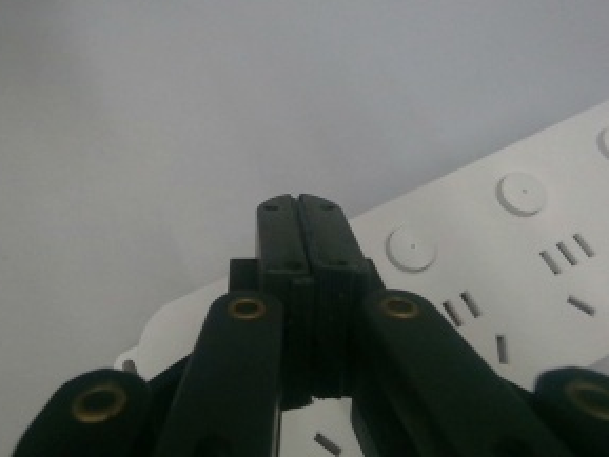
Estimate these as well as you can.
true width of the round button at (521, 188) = 1.5 centimetres.
